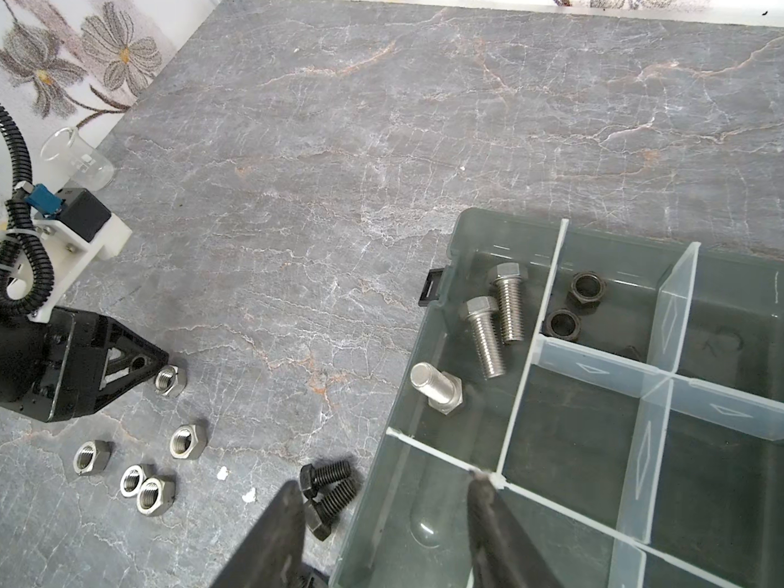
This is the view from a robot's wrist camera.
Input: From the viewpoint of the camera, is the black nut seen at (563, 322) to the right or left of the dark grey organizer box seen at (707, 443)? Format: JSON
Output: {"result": "left"}
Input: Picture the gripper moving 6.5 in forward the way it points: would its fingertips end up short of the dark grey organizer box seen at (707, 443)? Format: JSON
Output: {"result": false}
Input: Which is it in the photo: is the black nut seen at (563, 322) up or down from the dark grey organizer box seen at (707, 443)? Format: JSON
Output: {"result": "up"}
